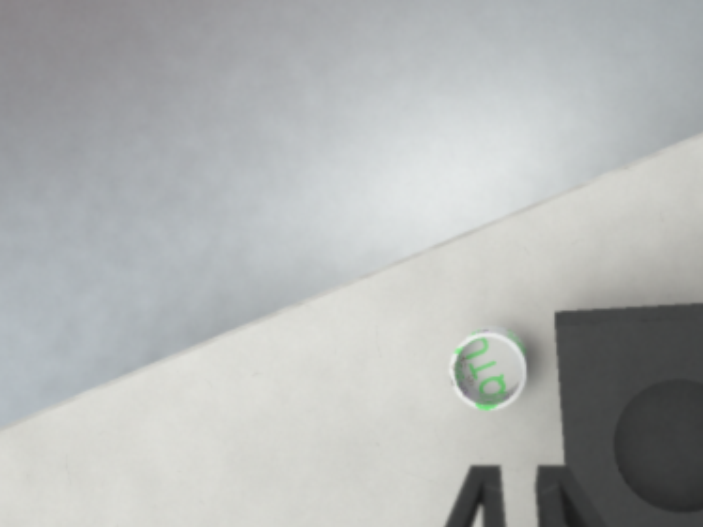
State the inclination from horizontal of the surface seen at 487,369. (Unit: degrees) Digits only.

0

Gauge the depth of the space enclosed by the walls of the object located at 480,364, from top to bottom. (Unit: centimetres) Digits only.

3

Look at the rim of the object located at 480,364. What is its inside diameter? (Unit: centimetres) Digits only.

3

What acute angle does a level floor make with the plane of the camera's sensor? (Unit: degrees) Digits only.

12

